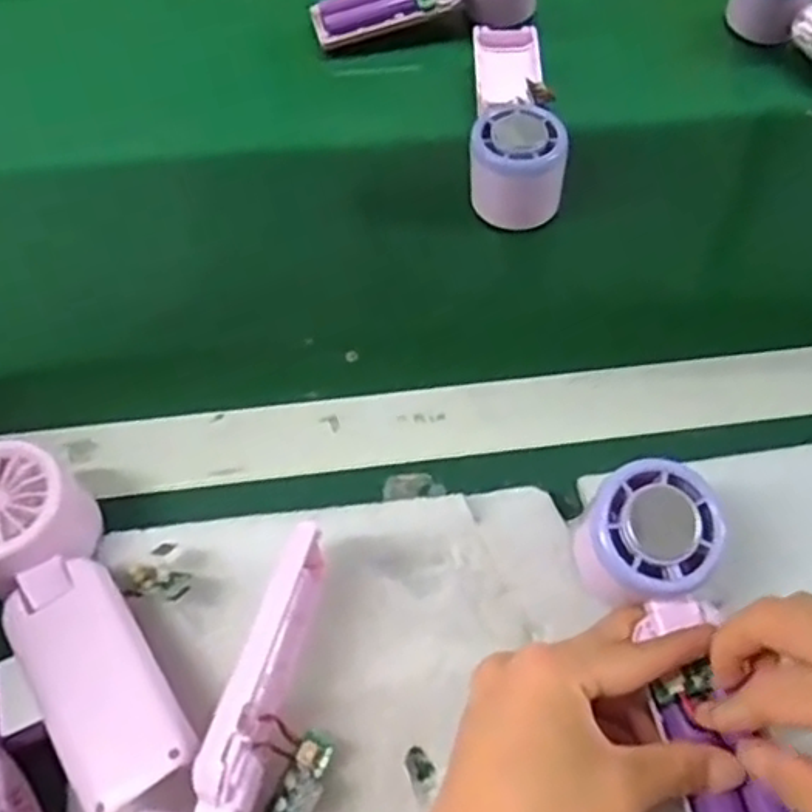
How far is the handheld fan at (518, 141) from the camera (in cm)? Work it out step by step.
Endpoints: (518, 27), (518, 232)
True span ~ 13.1 cm
Apparent span = 232 - 27 = 205 px
Focal length ~ 870 px
Distance = focal length * true span / apparent span = 870 * 13.1 / 205 = 55.6 cm
